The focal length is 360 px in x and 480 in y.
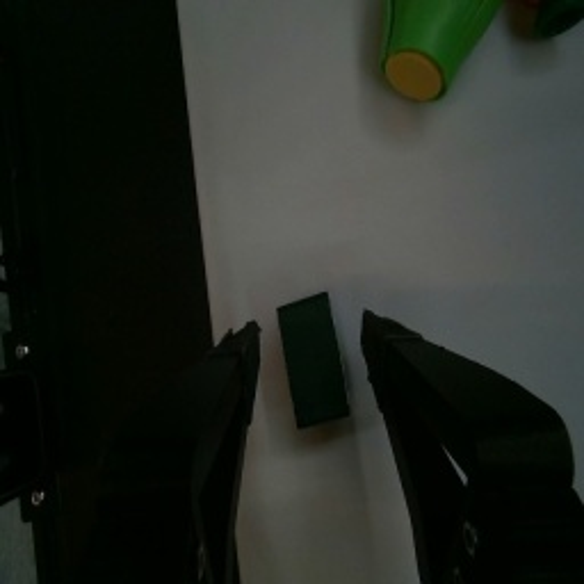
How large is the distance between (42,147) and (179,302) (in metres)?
0.112

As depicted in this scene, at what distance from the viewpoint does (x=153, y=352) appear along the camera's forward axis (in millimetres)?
192

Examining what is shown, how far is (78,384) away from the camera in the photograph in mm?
197

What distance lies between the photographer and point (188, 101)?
0.646ft

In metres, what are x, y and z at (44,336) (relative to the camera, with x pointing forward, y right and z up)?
(0.200, -0.141, -0.020)

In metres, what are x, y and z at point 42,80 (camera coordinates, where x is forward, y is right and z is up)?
(0.212, -0.151, 0.094)

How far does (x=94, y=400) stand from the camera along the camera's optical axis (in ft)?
0.641

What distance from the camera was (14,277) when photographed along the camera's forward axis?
0.198m

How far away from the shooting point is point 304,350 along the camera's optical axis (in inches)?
5.88

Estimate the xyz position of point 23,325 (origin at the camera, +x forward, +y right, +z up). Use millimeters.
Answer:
(197, -150, -15)

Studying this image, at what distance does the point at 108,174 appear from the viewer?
0.665ft

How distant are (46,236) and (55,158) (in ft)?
0.114

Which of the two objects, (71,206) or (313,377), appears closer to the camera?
(313,377)

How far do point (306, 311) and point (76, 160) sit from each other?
15.6 centimetres

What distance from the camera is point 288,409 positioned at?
6.97 inches

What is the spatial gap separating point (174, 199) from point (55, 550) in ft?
0.507

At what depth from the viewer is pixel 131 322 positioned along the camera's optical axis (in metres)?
0.195

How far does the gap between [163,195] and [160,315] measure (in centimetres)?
5.0

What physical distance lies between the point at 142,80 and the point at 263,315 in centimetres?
12.5
